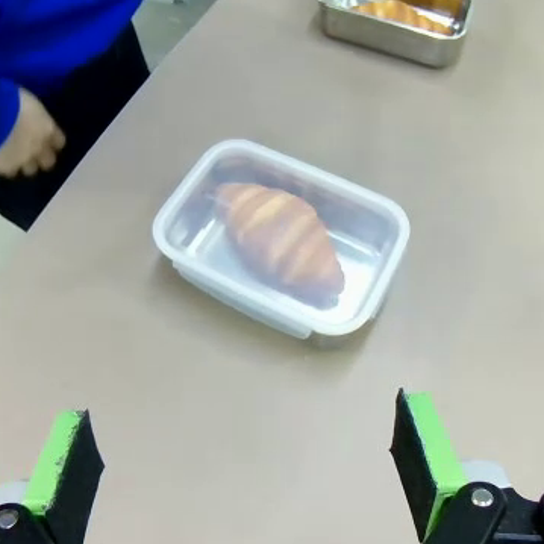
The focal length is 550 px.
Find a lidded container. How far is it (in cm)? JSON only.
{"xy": [232, 293], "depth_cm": 43.7}
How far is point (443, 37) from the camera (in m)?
0.555
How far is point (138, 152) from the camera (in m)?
0.566
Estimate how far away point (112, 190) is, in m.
0.542
